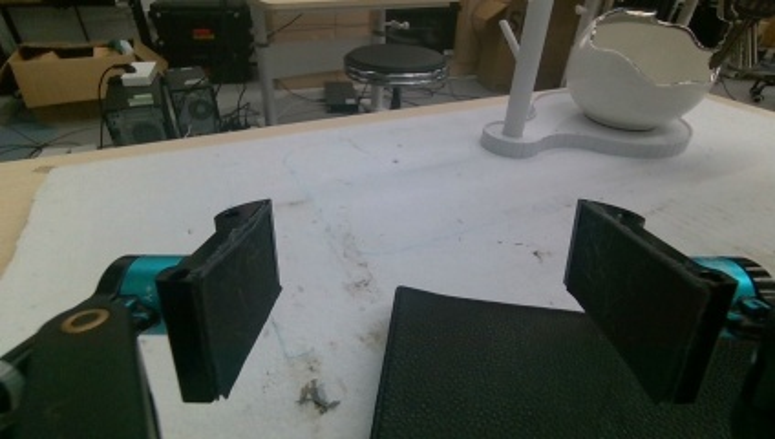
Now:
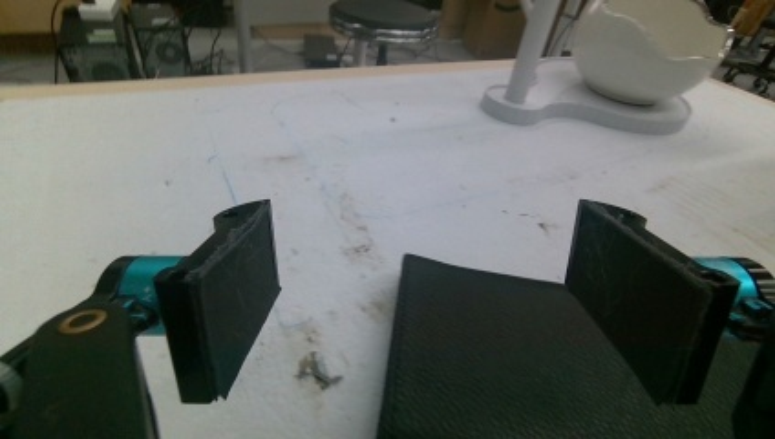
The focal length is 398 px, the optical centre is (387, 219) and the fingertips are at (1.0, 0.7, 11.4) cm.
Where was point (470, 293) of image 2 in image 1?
[459, 320]
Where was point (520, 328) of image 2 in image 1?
[506, 351]
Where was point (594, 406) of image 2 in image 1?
[572, 424]
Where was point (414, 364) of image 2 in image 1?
[400, 387]
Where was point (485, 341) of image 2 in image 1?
[471, 364]
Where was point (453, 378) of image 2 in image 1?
[437, 399]
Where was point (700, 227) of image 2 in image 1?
[699, 247]
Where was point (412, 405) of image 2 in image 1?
[397, 424]
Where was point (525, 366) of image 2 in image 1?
[508, 387]
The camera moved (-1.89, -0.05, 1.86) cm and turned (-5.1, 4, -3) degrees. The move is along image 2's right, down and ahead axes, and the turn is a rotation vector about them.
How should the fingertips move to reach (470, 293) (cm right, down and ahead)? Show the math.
Same point in image 1: (459, 320)
Lens distortion: small
Corrected for the turn = (459, 320) rotated by (5.1, -4, 3) degrees = (425, 285)
Parallax in x = 425 - 470 = -45 px
Pixels from centre = 425 - 387 = 38 px
Depth = (focal length * move right - pixels from centre * move ahead) / parallax = (398 * (-1.89) - 38 * 1.86) / (-45) = (-752.22 - 70.68) / (-45) = -822.9 / (-45) = 18.3 cm
Right of the camera = (x - centre x) * depth / focal length = (470 - 387) * 18.3 / 398 = 3.8 cm
Down from the camera = (y - centre y) * depth / focal length = (293 - 219) * 18.3 / 398 = 3.4 cm
From the fingertips = (right, down, depth) - fingertips = (3.8, 3.4, 18.3) - (1.0, 0.7, 11.4) = (2.8, 2.7, 6.9) cm
Between the fingers? no
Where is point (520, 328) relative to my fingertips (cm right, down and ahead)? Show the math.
Same point in image 1: (506, 351)
Lens distortion: small
Corrected for the turn = (506, 351) rotated by (5.1, -4, 3) degrees = (468, 316)
Parallax in x = 468 - 520 = -52 px
Pixels from centre = 468 - 387 = 81 px
Depth = (focal length * move right - pixels from centre * move ahead) / parallax = (398 * (-1.89) - 81 * 1.86) / (-52) = (-752.22 - 150.66) / (-52) = -902.88 / (-52) = 17.4 cm
Right of the camera = (x - centre x) * depth / focal length = (520 - 387) * 17.4 / 398 = 5.8 cm
Down from the camera = (y - centre y) * depth / focal length = (328 - 219) * 17.4 / 398 = 4.8 cm
From the fingertips = (right, down, depth) - fingertips = (5.8, 4.8, 17.4) - (1.0, 0.7, 11.4) = (4.8, 4.1, 6.0) cm
Between the fingers? no
